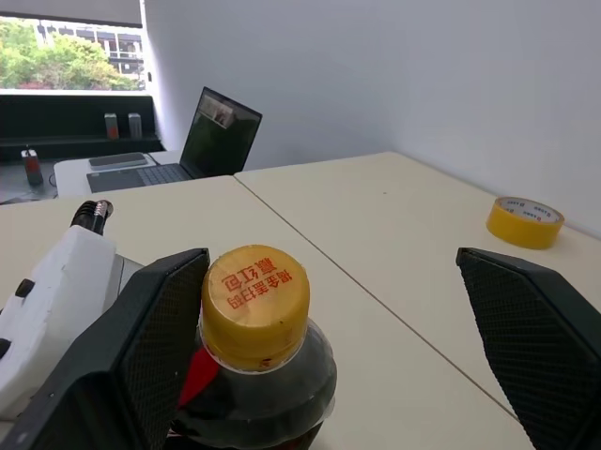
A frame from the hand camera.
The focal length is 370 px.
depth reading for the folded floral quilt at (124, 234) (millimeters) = Folded floral quilt not found.
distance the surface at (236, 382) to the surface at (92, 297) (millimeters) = 45
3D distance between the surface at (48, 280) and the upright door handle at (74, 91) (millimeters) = Not visible.
